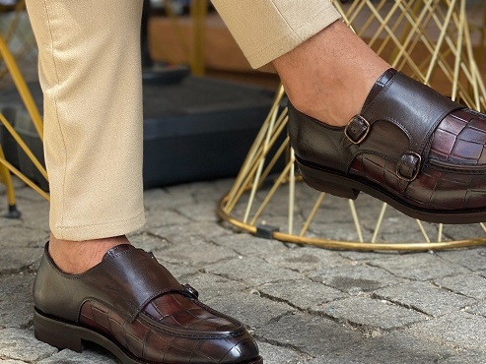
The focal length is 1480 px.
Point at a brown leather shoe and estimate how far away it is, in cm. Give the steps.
Position in the image: (142, 319)
Opposite edges: (35, 281), (262, 362)
Size in the image = sqrt((262 - 35)**2 + (362 - 281)**2) = 241 px
Real size ~ 25.1 cm
Distance from the camera = focal length * real size / size in the image = 1480 * 25.1 / 241 = 154.1 cm
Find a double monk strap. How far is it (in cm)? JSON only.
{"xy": [433, 157], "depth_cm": 147.2}
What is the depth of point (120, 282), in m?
1.550
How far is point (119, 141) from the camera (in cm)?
156.5
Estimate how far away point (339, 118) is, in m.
1.502
